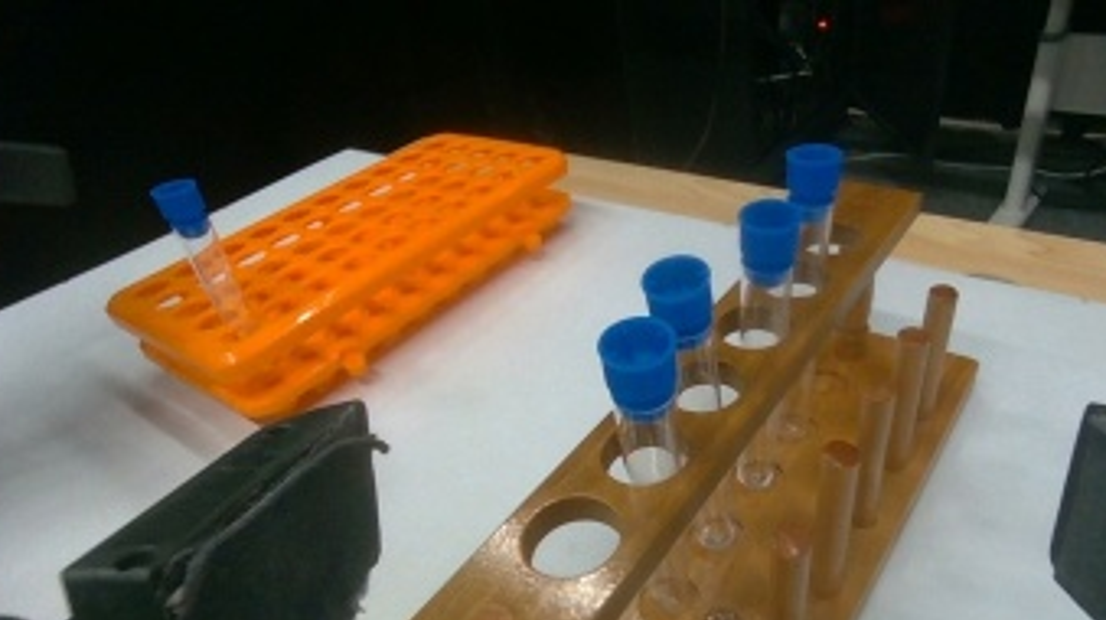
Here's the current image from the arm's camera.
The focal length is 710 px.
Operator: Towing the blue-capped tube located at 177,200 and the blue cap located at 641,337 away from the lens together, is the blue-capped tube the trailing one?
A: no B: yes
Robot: A: no
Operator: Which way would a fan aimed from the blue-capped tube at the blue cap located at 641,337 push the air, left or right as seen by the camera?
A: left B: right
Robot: B: right
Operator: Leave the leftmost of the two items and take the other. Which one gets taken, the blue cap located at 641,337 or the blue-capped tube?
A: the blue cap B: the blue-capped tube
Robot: A: the blue cap
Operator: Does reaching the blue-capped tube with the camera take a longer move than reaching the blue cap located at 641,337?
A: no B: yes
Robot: B: yes
